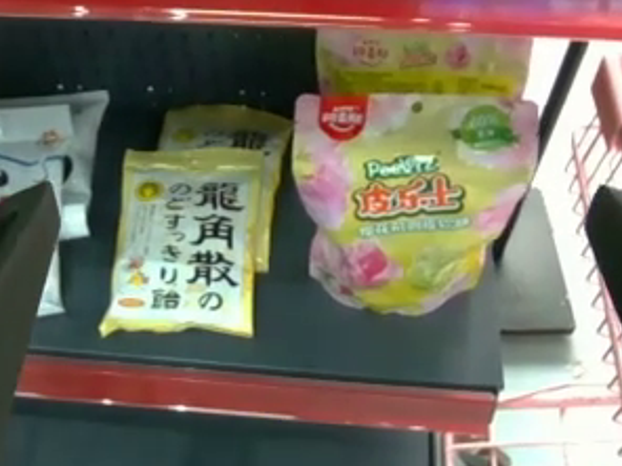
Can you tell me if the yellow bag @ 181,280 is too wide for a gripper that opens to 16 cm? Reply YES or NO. NO.
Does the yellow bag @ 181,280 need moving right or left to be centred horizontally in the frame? Right.
